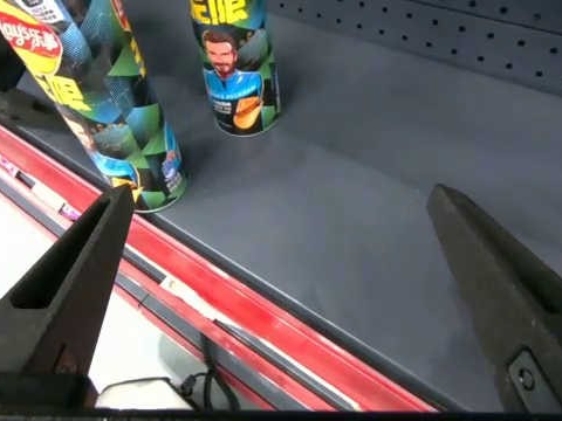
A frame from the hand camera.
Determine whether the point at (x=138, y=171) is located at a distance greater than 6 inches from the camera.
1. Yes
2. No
1
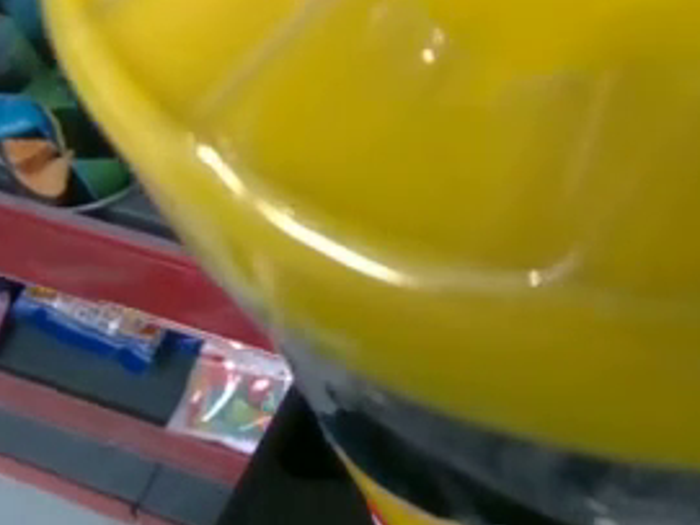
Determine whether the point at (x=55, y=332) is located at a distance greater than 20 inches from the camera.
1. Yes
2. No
1
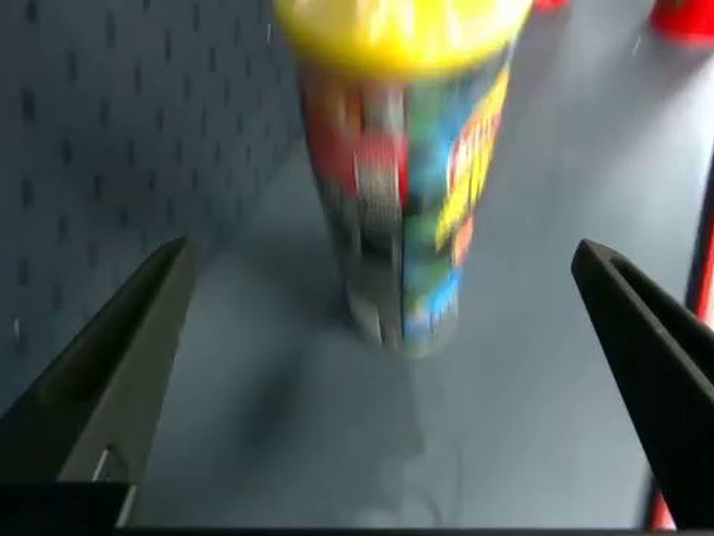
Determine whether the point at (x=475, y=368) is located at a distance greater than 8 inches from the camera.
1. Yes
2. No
1
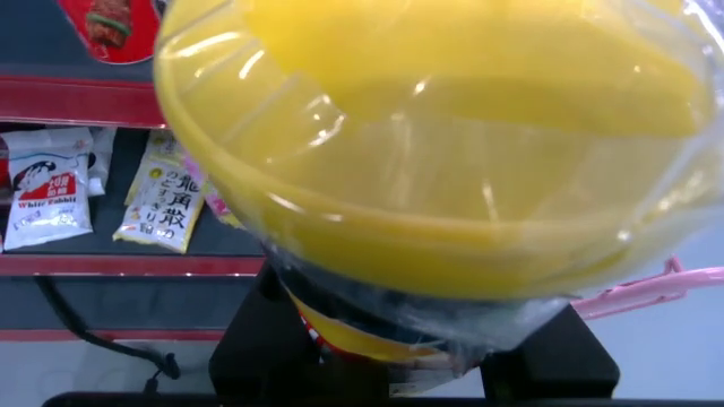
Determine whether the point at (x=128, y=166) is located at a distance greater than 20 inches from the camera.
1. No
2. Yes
2
